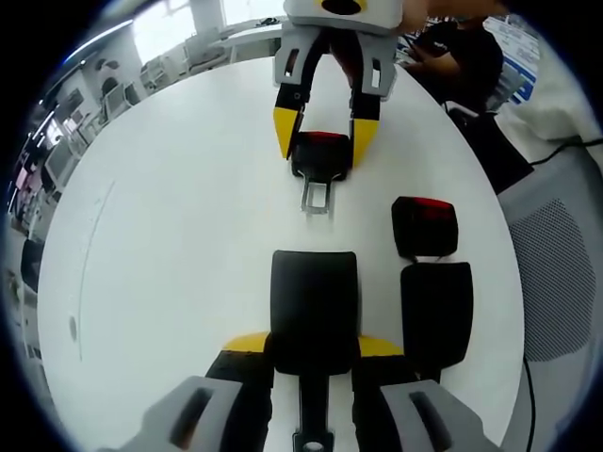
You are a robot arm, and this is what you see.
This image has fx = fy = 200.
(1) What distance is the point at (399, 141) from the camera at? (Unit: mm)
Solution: The depth of the point at (399, 141) is 197mm.
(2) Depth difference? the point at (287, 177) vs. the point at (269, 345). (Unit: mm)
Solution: Compared with the point at (269, 345), the point at (287, 177) is farther from the lens by 81mm.
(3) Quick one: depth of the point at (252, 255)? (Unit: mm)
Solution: The point at (252, 255) has a depth from the camera of 145mm.
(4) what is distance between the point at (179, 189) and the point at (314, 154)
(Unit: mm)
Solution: The segment joining the point at (179, 189) and the point at (314, 154) has a length of 142mm.
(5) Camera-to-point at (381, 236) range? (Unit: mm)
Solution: The distance from the camera to the point at (381, 236) is 151mm.
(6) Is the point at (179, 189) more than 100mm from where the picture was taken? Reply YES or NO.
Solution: YES.
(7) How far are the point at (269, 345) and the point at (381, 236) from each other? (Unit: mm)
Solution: The point at (381, 236) lies at a distance from the point at (269, 345) of about 112mm.
